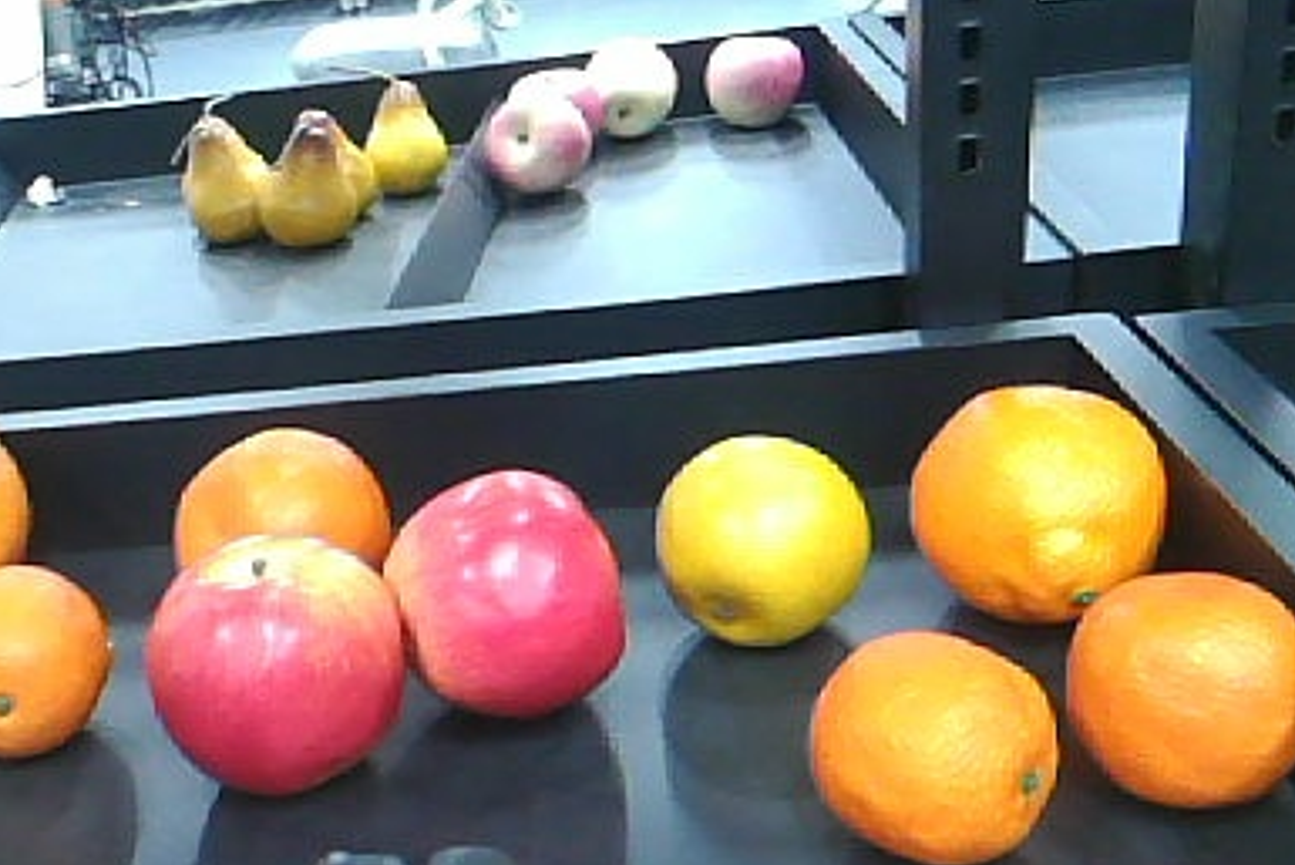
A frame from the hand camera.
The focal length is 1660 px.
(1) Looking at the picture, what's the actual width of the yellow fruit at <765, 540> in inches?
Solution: 3.2
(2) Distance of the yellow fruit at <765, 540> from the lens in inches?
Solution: 25.1
